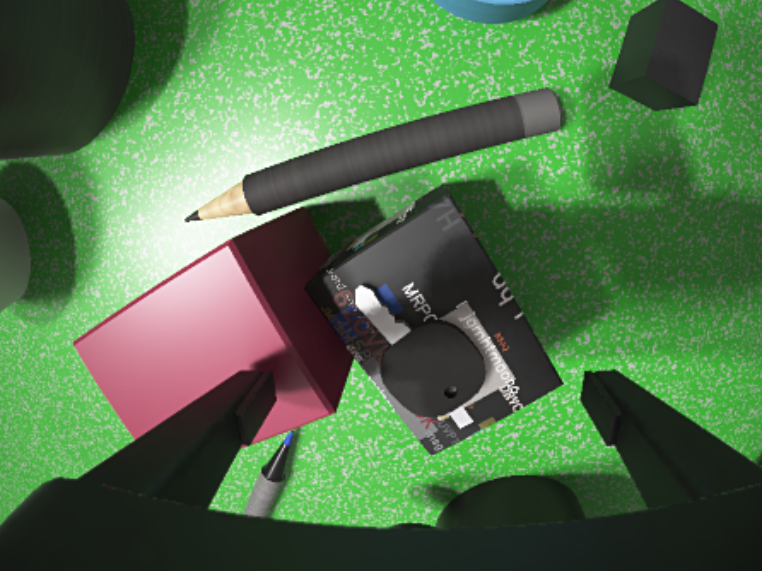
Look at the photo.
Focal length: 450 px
The Euclidean distance from the gripper fingertips to the marker seen at x=388, y=153 is 3.1 inches.
The Euclidean distance from the gripper fingertips to the block seen at x=226, y=332 is 2.0 inches.
The Euclidean distance from the gripper fingertips to the box seen at x=436, y=288 is 1.2 inches.
The Euclidean distance from the gripper fingertips to the mug seen at x=26, y=64 is 6.1 inches.
The Euclidean distance from the gripper fingertips to the block seen at x=665, y=55 is 4.9 inches.
The Euclidean distance from the gripper fingertips to the marker seen at x=269, y=481 is 5.0 inches.
The left-right offset of point x=568, y=351 with respect to the end effector is 2.3 inches right.
Projected onto the approach axis, the distance from the fingertips to the key comes to 0.9 inches.
